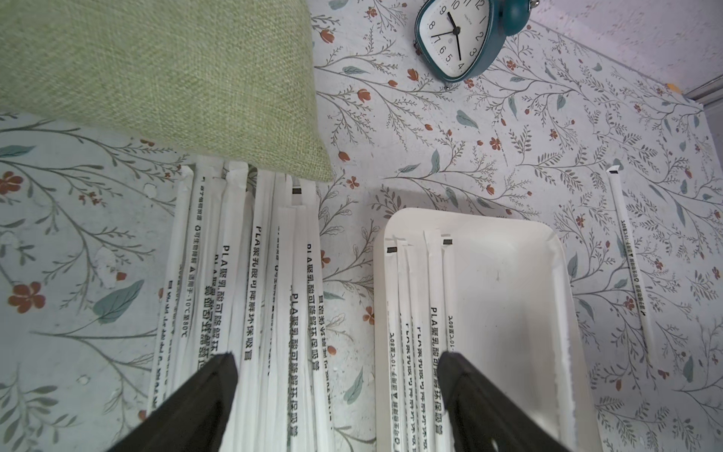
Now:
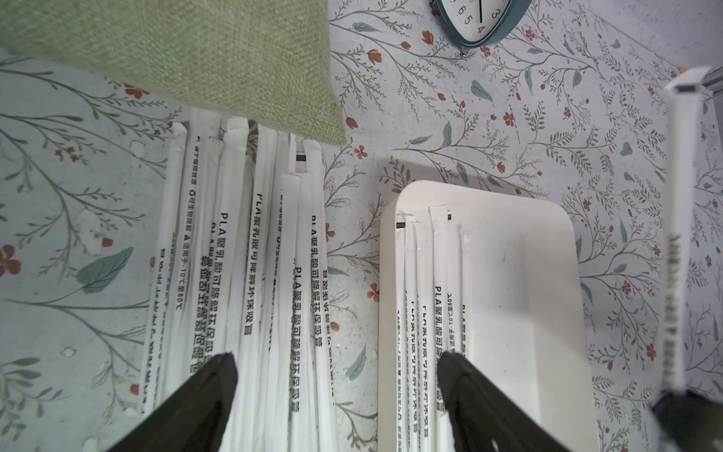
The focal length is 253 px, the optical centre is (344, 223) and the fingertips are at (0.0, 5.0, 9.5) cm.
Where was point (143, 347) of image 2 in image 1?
[151, 374]
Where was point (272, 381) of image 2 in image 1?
[271, 405]
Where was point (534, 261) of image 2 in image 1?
[528, 280]
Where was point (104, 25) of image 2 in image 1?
[125, 99]
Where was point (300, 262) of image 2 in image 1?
[296, 289]
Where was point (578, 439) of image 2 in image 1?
out of view
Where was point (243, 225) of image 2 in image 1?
[243, 255]
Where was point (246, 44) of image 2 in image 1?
[241, 105]
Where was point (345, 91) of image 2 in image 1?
[336, 128]
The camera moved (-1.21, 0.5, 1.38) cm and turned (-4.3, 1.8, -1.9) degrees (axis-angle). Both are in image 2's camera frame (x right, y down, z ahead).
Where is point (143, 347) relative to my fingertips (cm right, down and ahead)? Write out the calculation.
In image 1: (151, 374)
Lens distortion: small
Corrected for the turn = (151, 374) rotated by (4.3, -1.8, 1.9) degrees = (142, 346)
Shift in x = 142 - 143 = -1 px, too small to triangulate
Estimated depth ≈ 15.5 cm
Right of the camera ≈ -12.3 cm
Down from the camera ≈ 7.1 cm
Offset = (right, down, depth) - fingertips = (-12.3, 7.1, 15.5) - (0.0, 5.0, 9.5) = (-12.3, 2.1, 6.0) cm
Between the fingers? no
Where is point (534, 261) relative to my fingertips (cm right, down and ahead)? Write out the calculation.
In image 1: (528, 280)
Lens distortion: small
Corrected for the turn = (528, 280) rotated by (4.3, -1.8, 1.9) degrees = (512, 265)
Shift in x = 512 - 534 = -22 px
Pixels from centre = 512 - 344 = 168 px
Depth = (focal length × move right - pixels from centre × move ahead) / shift = (253 × (-1.21) - 168 × 1.38) / (-22) = (-306.13 - 231.84) / (-22) = -537.97 / (-22) = 24.5 cm
Right of the camera ≈ 18.6 cm
Down from the camera ≈ 3.5 cm
Offset = (right, down, depth) - fingertips = (18.6, 3.5, 24.5) - (0.0, 5.0, 9.5) = (18.6, -1.5, 15.0) cm
Between the fingers? no
